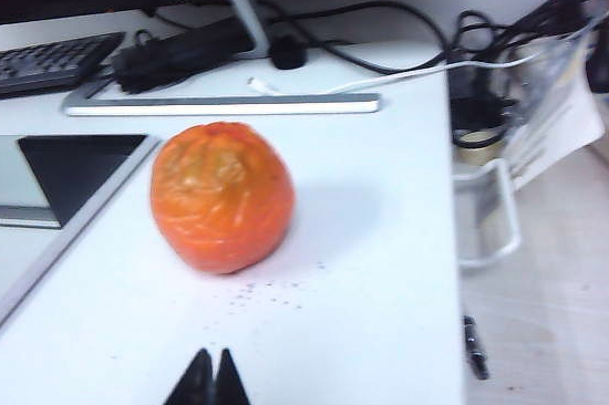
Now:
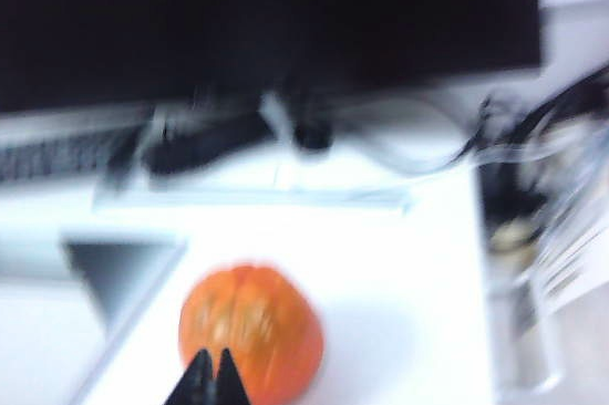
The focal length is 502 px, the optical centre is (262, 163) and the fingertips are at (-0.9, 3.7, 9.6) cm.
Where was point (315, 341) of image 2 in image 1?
[286, 195]
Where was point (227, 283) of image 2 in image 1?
[199, 136]
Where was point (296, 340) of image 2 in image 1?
[269, 186]
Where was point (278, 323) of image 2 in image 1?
[251, 168]
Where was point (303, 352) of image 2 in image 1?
[275, 200]
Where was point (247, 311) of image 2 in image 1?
[220, 154]
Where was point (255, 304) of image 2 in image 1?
[228, 149]
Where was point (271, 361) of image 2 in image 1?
[243, 202]
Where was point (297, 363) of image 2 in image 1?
[269, 209]
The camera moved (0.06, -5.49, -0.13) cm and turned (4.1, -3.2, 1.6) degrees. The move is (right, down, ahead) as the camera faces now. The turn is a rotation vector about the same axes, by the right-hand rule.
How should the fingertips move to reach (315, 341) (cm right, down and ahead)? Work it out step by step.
Match in image 1: (286, 195)
Lens distortion: small
Without the rotation = (286, 195) rotated by (-4.1, 3.2, -1.6) degrees = (316, 230)
Parallax in y = 230 − 341 = -111 px
Pixels from centre = 230 − 163 = 67 px
Depth = (focal length × move down − pixels from centre × move ahead) ÷ parallax = (502 × (-5.49) − 67 × (-0.13)) ÷ (-111) = (-2755.98 − (-8.71)) ÷ (-111) = -2747.27 ÷ (-111) = 24.8 cm
Right of the camera = (x − centre x) × depth ÷ focal length = (315 − 262) × 24.8 ÷ 502 = 2.6 cm
Down from the camera = (y − centre y) × depth ÷ focal length = (341 − 163) × 24.8 ÷ 502 = 8.8 cm
Offset = (right, down, depth) − fingertips = (2.6, 8.8, 24.8) − (-0.9, 3.7, 9.6) = (3.5, 5.1, 15.2) cm
Is that point where the fingertips would close? no
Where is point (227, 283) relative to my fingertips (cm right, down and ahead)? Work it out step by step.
Match in image 1: (199, 136)
Lens distortion: small
Without the rotation = (199, 136) rotated by (-4.1, 3.2, -1.6) degrees = (227, 173)
Parallax in y = 173 − 283 = -110 px
Pixels from centre = 173 − 163 = 10 px
Depth = (focal length × move down − pixels from centre × move ahead) ÷ parallax = (502 × (-5.49) − 10 × (-0.13)) ÷ (-110) = (-2755.98 − (-1.3)) ÷ (-110) = -2754.68 ÷ (-110) = 25.0 cm
Right of the camera = (x − centre x) × depth ÷ focal length = (227 − 262) × 25.0 ÷ 502 = -1.7 cm
Down from the camera = (y − centre y) × depth ÷ focal length = (283 − 163) × 25.0 ÷ 502 = 6.0 cm
Offset = (right, down, depth) − fingertips = (-1.7, 6.0, 25.0) − (-0.9, 3.7, 9.6) = (-0.8, 2.3, 15.4) cm
Is that point where the fingertips would close? no
